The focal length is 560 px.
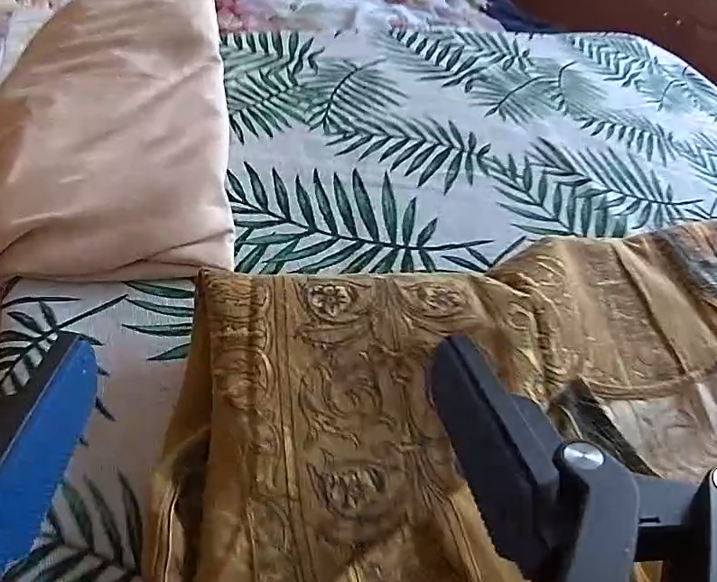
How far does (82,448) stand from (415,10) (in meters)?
1.222

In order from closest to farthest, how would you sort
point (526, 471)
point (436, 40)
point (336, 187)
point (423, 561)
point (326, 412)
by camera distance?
point (526, 471) → point (423, 561) → point (326, 412) → point (336, 187) → point (436, 40)

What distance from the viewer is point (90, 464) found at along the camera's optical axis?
173mm

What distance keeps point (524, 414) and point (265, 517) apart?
99 mm

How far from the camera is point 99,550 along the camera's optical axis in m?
0.155

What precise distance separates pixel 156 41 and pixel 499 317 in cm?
25.8

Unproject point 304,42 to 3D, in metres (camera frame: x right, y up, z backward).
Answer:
(-0.038, 0.189, -0.397)

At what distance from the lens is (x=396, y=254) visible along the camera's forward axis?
0.263m

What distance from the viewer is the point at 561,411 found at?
20.0 cm

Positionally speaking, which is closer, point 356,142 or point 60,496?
point 60,496

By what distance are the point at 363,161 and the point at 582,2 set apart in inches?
69.43

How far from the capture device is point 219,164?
25.6 centimetres

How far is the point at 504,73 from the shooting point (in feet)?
1.359

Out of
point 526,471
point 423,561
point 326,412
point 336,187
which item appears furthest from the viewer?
point 336,187

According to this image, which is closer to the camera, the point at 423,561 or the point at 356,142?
the point at 423,561

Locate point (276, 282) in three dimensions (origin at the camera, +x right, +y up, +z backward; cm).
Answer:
(-3.0, 0.3, -20.3)

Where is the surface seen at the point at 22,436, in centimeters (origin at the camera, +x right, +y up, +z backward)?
(-5.0, -2.5, -7.3)

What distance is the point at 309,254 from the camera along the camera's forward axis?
0.843ft

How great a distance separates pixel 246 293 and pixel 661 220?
10.61 inches

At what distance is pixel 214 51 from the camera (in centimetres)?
31.5

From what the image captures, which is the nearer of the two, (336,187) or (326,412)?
(326,412)

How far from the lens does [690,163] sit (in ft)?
1.251

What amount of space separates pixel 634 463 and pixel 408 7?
119.9 centimetres
